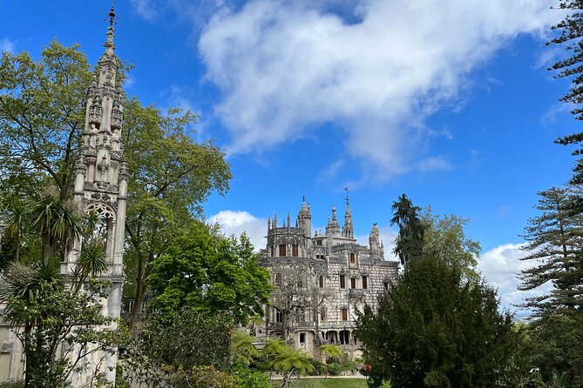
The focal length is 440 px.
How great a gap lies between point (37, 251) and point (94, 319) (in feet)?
47.6

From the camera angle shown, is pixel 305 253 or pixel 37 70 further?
pixel 305 253

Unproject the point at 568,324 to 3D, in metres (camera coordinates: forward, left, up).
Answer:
(22.41, -14.00, -6.63)

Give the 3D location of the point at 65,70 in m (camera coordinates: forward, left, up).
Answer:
(24.77, 12.61, 6.89)

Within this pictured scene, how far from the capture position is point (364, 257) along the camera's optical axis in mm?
54906

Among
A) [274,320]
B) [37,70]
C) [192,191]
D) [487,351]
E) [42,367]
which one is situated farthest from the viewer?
[274,320]

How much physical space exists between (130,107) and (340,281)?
3404cm

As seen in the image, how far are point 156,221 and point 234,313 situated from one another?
688 cm

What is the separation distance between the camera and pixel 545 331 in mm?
23766

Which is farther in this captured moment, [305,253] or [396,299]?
[305,253]

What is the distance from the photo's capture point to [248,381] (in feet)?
57.7

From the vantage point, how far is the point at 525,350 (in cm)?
1477

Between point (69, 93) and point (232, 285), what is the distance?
13581 millimetres

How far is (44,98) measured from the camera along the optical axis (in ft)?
74.8

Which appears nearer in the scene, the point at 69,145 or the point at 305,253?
the point at 69,145

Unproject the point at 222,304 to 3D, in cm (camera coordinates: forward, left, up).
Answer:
(2348, 365, -584)

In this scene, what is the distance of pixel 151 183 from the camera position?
27578 mm

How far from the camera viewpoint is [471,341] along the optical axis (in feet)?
46.6

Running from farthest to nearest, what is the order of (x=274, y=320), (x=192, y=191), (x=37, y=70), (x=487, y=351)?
(x=274, y=320) → (x=192, y=191) → (x=37, y=70) → (x=487, y=351)

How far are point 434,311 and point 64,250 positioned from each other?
13575 millimetres

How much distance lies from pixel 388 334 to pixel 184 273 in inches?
494

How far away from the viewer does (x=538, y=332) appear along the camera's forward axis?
22.7 m

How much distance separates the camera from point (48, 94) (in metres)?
23.1
